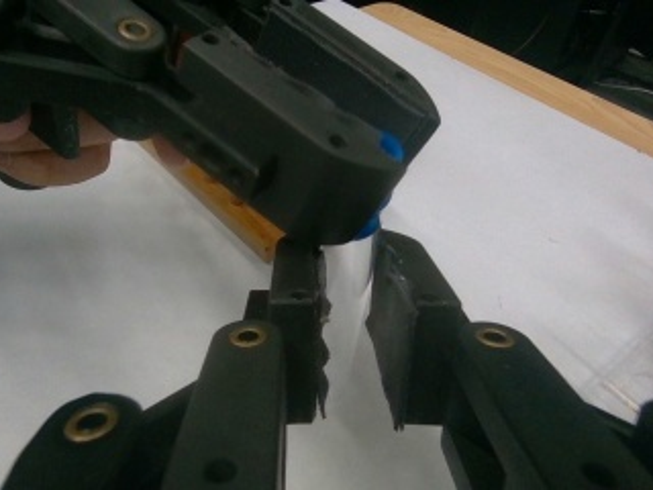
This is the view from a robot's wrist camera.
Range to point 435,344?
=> 7.8 centimeters
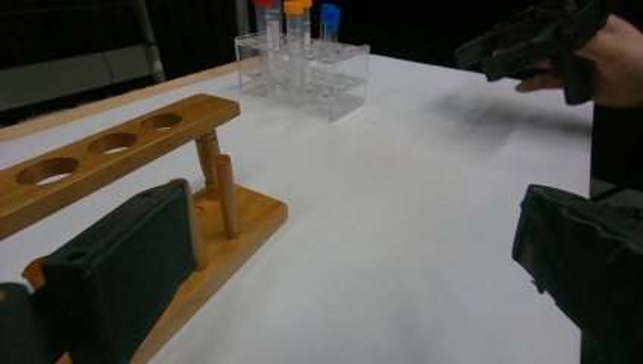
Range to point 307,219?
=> 24.9 centimeters
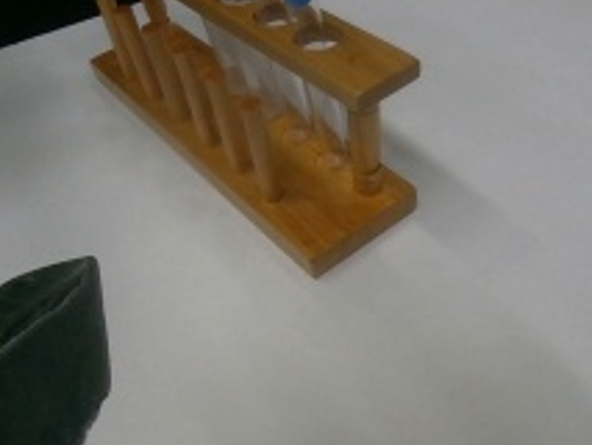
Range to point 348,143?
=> 27.9 centimeters
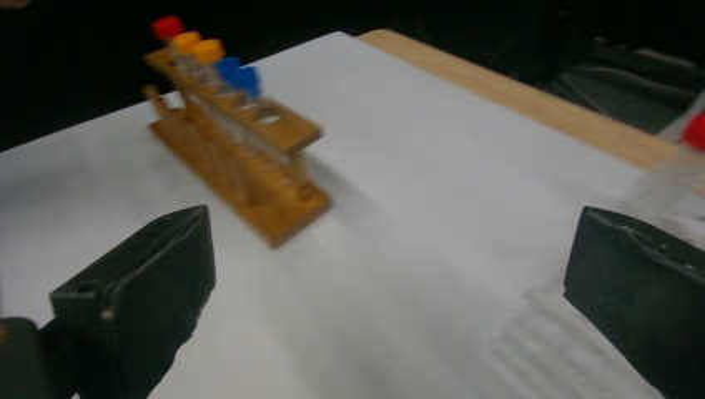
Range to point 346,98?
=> 45.5 centimeters
